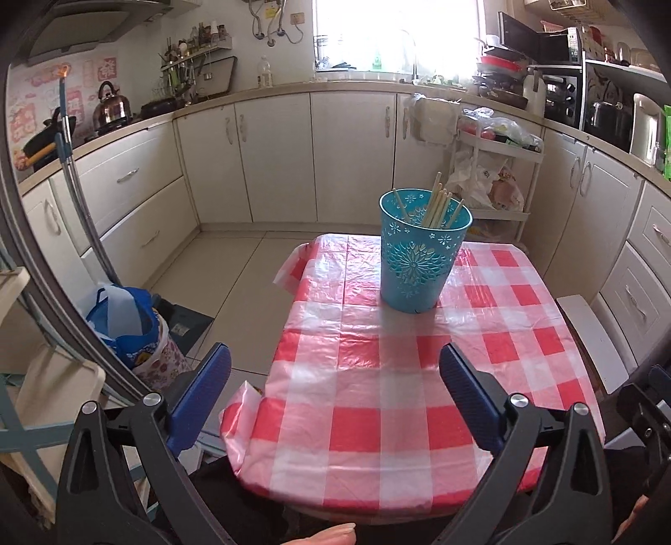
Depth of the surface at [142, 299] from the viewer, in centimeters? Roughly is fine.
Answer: Around 54 centimeters.
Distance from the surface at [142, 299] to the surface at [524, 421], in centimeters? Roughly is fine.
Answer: Roughly 74 centimeters in a straight line.
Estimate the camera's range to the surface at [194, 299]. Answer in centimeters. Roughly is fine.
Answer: About 103 centimeters.
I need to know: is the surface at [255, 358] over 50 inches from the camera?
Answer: no
